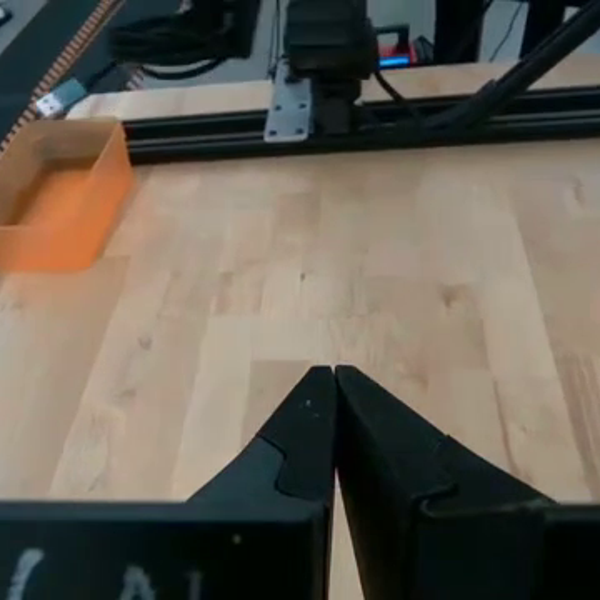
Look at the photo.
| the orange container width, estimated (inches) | 8 |
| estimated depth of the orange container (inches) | 25 |
